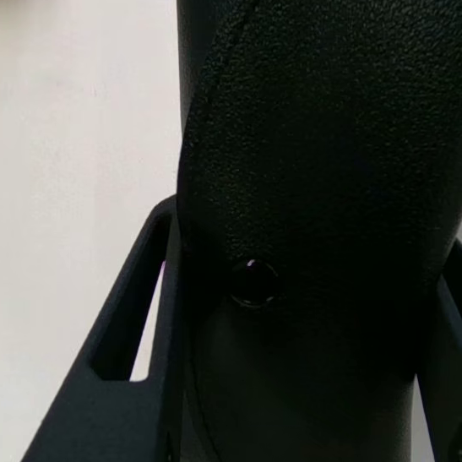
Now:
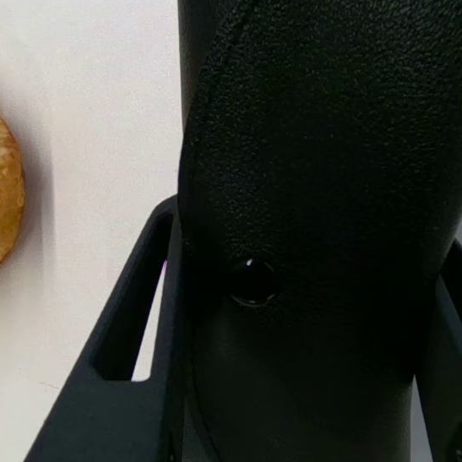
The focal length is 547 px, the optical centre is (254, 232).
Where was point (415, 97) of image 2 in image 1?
on the gripper
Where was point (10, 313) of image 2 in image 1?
[24, 17]
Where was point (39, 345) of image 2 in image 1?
[49, 47]
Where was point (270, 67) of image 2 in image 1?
on the gripper
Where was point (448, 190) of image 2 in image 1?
on the gripper
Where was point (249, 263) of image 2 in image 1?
on the gripper
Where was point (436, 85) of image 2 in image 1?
on the gripper
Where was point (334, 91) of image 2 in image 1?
on the gripper
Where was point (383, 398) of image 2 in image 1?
on the gripper
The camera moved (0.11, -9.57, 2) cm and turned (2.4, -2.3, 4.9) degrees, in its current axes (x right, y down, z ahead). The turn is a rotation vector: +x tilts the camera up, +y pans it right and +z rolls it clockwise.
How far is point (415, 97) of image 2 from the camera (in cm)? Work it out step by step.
In image 1: it moves with the camera, so can't triangulate
Depth ≈ 8.2 cm
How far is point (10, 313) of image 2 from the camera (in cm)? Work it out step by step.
In image 1: (24, 17)
Lens distortion: small
Without the rotation = (24, 17) rotated by (-2.4, 2.3, -4.9) degrees = (37, 65)
Shift in y = 65 − 313 = -248 px
Pixels from centre = 65 − 232 = -167 px
Depth = (focal length × move down − pixels from centre × move ahead) ÷ shift = (547 × (-9.57) − (-167) × 2) ÷ (-248) = (-5234.79 − (-334)) ÷ (-248) = -4900.79 ÷ (-248) = 19.8 cm
